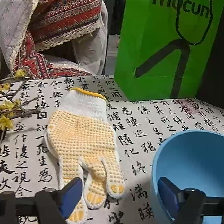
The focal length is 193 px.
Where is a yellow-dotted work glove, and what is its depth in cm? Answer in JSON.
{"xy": [83, 138], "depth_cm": 25.3}
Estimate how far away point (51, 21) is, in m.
0.66
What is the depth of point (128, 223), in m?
0.19
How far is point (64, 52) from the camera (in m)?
0.89
